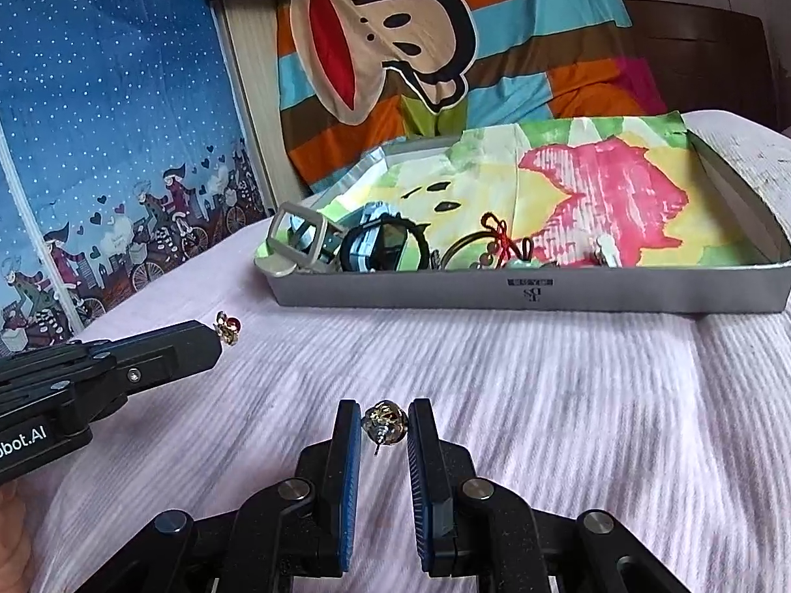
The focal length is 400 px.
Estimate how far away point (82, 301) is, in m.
0.710
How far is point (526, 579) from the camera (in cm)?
5.2
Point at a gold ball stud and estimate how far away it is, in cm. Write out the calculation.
Location: (386, 417)
Endpoints: (374, 405), (398, 442)
Size in the image = √((398 − 374)² + (442 − 405)²) = 44 px
Physical size ≈ 1.3 cm
Distance from the camera = focal length × physical size ÷ size in the image = 400 × 1.3 ÷ 44 = 11.8 cm
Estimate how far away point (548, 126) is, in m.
0.350
